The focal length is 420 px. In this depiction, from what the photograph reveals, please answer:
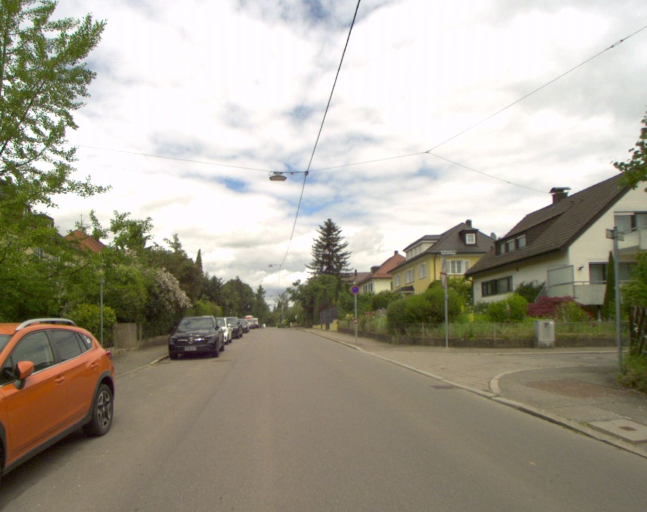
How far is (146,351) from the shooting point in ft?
59.6

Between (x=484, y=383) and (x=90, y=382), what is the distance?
9205mm

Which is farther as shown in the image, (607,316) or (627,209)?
(627,209)

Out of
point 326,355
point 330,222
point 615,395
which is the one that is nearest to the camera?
point 615,395

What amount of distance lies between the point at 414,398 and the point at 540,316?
14249 mm

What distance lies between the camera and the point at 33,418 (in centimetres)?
351

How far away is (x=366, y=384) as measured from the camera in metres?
10.7

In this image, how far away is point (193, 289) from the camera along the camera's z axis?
2521 cm

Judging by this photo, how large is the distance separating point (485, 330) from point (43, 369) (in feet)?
56.9

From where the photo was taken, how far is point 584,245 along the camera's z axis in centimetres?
2539

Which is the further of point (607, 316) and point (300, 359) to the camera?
point (607, 316)

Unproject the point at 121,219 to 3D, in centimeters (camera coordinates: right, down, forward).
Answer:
(-627, -113, 1256)

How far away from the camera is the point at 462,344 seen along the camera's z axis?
59.7 feet

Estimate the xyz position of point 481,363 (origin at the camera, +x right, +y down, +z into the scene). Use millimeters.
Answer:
(5457, 3847, 15546)

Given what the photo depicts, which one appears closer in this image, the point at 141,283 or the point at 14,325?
the point at 14,325

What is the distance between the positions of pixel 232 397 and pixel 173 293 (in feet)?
44.7

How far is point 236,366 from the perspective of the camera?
13.5 meters

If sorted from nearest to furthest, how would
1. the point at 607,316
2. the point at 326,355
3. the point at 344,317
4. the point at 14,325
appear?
the point at 14,325, the point at 326,355, the point at 607,316, the point at 344,317

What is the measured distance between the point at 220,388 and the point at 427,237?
40.9m

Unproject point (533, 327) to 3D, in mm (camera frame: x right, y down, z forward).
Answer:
(8803, 3167, 19363)

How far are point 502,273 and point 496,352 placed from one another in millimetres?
15332

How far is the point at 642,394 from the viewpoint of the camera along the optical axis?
7.46 m

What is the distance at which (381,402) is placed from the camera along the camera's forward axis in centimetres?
847
